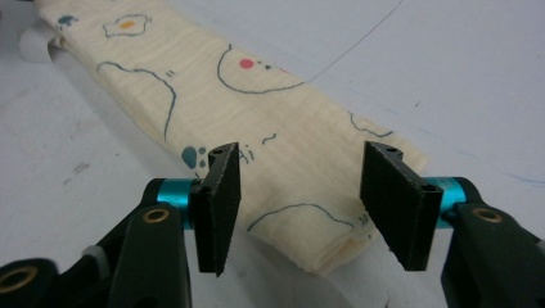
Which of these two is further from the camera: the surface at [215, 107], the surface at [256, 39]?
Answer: surface at [256, 39]
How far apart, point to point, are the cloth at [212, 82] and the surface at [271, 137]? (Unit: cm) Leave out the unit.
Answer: 4.8
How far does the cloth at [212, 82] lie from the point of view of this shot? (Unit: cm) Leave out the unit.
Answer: 14.5
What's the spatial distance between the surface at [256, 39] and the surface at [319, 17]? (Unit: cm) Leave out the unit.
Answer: 4.8
